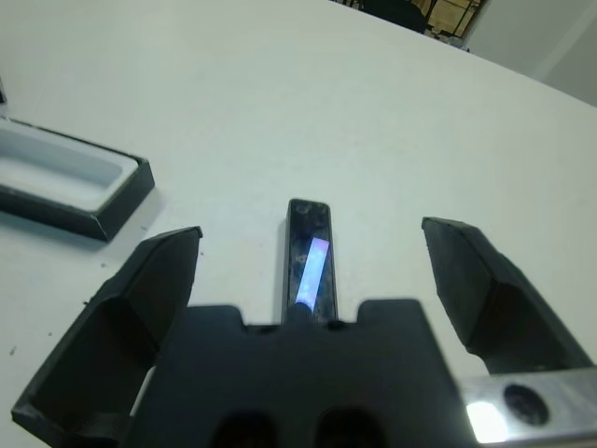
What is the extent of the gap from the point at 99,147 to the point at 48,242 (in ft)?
0.19

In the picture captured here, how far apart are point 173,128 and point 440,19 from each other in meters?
2.78

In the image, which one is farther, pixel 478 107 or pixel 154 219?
pixel 478 107

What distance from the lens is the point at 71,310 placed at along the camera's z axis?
125mm

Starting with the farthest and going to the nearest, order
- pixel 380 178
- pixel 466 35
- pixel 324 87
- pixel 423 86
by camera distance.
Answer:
pixel 466 35 → pixel 423 86 → pixel 324 87 → pixel 380 178

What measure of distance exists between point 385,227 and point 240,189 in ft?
0.35

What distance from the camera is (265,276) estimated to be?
15.7 centimetres

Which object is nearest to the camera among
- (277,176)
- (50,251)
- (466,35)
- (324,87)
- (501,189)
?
(50,251)

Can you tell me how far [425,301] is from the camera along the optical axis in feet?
0.57

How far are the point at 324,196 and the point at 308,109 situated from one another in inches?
4.47

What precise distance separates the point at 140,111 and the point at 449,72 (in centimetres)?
43.3

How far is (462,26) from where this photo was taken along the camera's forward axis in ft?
7.01

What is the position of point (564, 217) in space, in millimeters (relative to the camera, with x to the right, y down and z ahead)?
(251, -21, 267)

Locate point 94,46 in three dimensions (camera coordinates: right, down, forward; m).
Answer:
(-0.200, -0.181, 0.252)

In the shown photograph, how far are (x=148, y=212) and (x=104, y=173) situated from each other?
3.2 centimetres

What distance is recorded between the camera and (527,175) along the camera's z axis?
29.5 centimetres

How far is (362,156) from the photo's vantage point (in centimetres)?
24.5

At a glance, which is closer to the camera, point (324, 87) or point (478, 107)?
point (324, 87)

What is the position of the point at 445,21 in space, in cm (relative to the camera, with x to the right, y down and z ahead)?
(107.7, -170.6, 213.7)

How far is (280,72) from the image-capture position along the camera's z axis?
29.8 centimetres

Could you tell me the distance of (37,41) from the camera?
238mm

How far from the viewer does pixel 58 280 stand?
0.428 feet
